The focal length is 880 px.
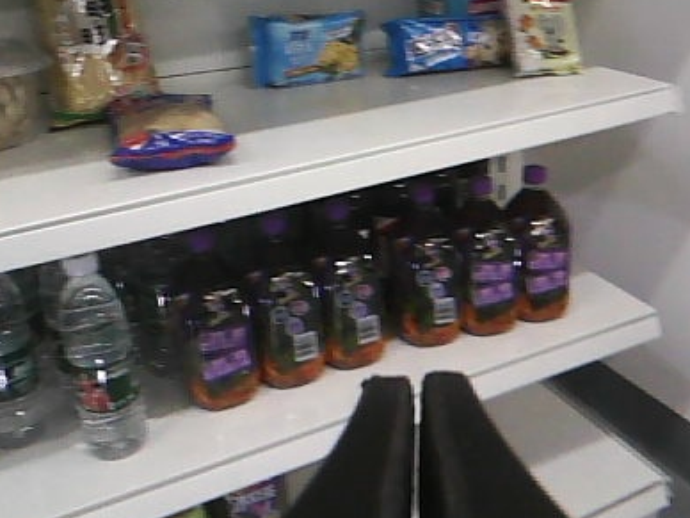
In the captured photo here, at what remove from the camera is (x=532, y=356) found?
106.7cm

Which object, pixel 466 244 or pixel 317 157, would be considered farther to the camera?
pixel 466 244

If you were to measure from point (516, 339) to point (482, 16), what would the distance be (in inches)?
17.42

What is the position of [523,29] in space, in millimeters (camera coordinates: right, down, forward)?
(231, -298, 1110)

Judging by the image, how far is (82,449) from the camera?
3.133ft

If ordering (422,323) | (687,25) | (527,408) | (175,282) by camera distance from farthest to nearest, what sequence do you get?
(527,408) > (687,25) > (422,323) > (175,282)

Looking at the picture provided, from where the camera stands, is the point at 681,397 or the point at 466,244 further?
the point at 681,397

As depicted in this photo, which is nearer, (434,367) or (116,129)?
(116,129)

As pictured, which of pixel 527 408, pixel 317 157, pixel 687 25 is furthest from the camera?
pixel 527 408

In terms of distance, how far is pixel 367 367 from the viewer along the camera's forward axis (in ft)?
3.484

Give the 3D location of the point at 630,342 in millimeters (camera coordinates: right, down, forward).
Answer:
(374, 110, 1132)

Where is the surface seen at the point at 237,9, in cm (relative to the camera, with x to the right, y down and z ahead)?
(-13.9, -32.4, 113.5)

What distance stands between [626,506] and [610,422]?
0.443 meters

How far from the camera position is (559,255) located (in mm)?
1093

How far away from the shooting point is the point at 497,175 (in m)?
1.405

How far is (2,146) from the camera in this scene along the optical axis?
92.3 centimetres

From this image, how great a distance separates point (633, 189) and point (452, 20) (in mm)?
482

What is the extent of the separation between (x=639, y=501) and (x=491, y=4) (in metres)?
0.723

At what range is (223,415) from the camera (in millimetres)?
994

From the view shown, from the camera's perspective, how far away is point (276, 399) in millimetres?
1017

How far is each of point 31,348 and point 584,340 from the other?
2.121 ft

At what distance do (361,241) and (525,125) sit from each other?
0.786ft

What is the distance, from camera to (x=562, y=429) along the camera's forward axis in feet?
4.411
